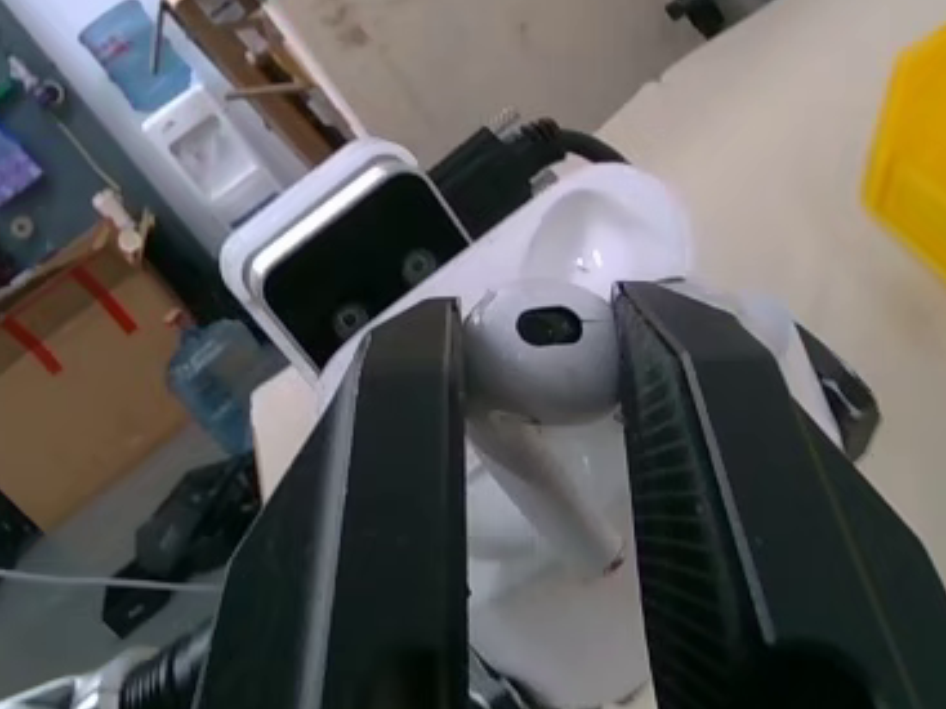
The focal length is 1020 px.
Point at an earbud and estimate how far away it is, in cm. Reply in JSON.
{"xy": [550, 331], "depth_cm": 10.6}
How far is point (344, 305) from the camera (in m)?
0.225
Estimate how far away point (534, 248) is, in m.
0.118
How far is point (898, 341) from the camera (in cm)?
38.7
